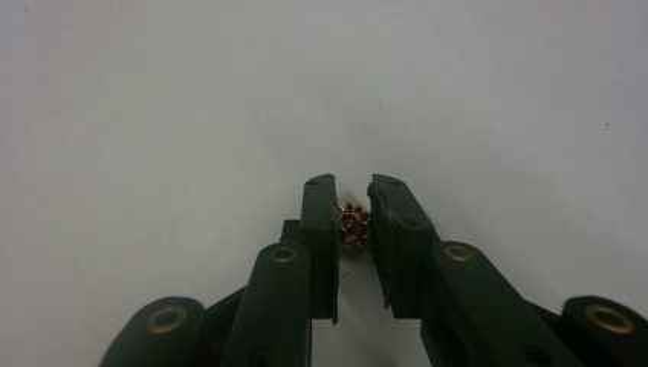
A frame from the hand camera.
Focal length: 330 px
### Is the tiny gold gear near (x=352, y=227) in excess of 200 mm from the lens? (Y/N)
N

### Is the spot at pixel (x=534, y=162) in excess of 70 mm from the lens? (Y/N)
Y

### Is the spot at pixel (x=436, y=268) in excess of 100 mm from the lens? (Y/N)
N

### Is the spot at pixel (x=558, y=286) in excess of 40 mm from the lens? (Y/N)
Y

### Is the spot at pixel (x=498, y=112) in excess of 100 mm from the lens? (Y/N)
Y

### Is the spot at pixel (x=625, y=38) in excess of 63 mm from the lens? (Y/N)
Y

